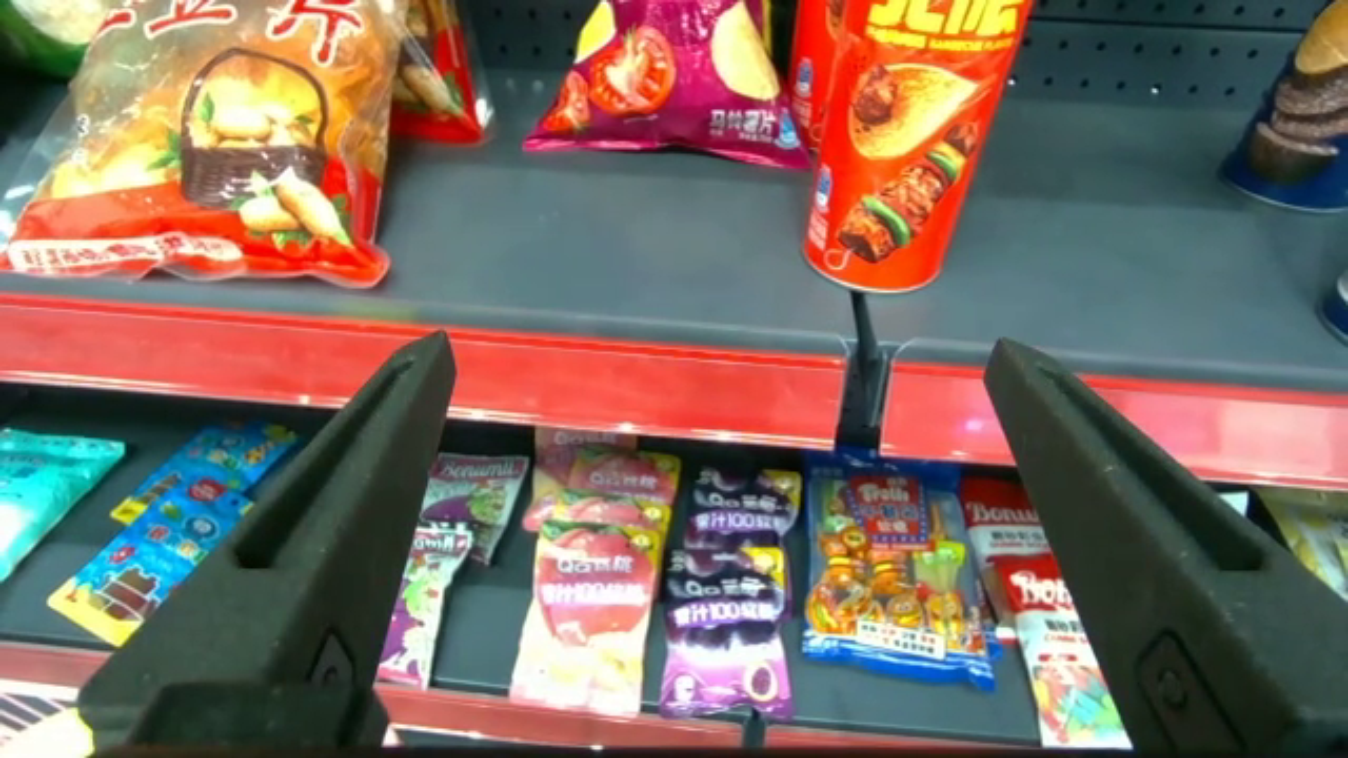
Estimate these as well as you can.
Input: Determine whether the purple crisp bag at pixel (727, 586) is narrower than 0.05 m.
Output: no
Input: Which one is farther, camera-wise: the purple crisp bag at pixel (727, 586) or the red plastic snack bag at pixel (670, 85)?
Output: Of the purple crisp bag at pixel (727, 586) and the red plastic snack bag at pixel (670, 85), the one farther from the camera is the purple crisp bag.
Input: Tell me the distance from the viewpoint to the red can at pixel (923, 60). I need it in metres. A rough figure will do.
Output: Measured from the camera, the red can at pixel (923, 60) is 0.25 m away.
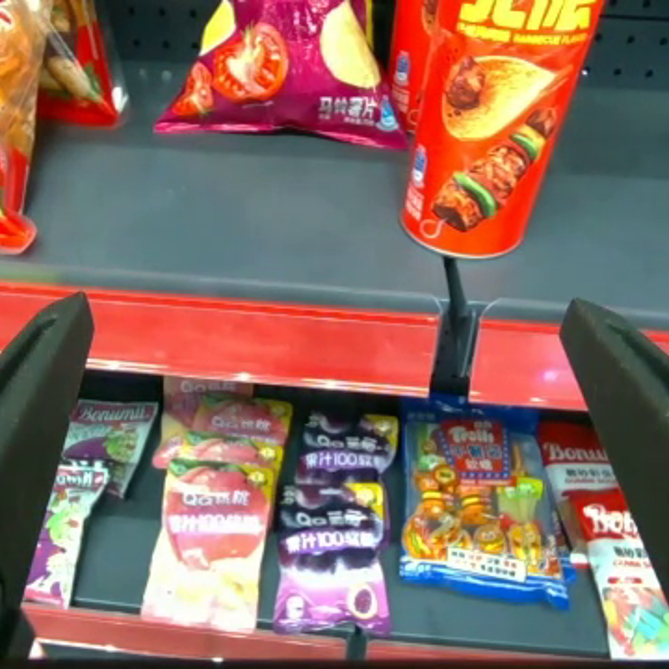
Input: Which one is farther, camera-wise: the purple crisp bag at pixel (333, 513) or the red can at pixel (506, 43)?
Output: Of the purple crisp bag at pixel (333, 513) and the red can at pixel (506, 43), the one farther from the camera is the purple crisp bag.
